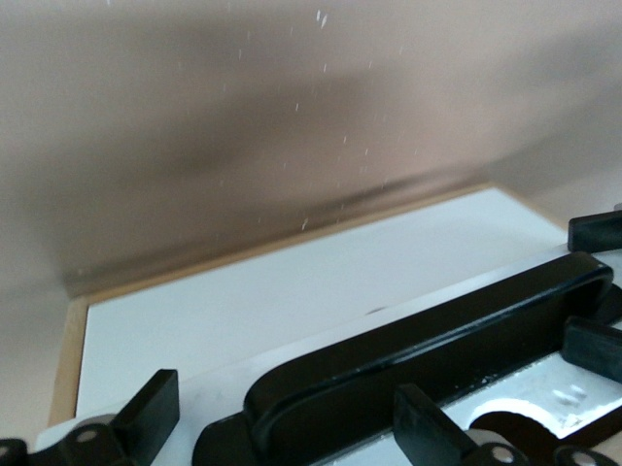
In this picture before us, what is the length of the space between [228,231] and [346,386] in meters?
0.170

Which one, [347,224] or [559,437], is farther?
[347,224]

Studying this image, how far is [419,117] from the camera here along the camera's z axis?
0.284m

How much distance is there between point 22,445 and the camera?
0.103m

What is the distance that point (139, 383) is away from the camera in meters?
0.208

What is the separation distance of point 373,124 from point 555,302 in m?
0.169

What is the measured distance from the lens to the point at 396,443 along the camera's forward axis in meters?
0.139

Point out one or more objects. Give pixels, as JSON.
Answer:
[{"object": "panel", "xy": [293, 291]}]

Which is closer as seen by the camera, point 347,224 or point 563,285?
point 563,285

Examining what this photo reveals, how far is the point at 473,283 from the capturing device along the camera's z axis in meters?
0.190

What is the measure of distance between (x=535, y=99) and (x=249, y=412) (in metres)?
0.332

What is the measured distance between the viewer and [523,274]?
0.548ft

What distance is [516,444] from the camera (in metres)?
0.138

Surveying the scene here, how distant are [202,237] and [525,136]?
0.960 feet

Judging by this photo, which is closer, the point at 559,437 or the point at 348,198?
the point at 559,437

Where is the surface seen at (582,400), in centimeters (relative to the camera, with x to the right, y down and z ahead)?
(10.9, 6.6, 15.2)

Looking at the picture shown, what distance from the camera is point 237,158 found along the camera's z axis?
9.78 inches

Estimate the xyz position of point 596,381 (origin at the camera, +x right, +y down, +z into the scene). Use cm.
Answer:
(11.9, 6.1, 15.8)
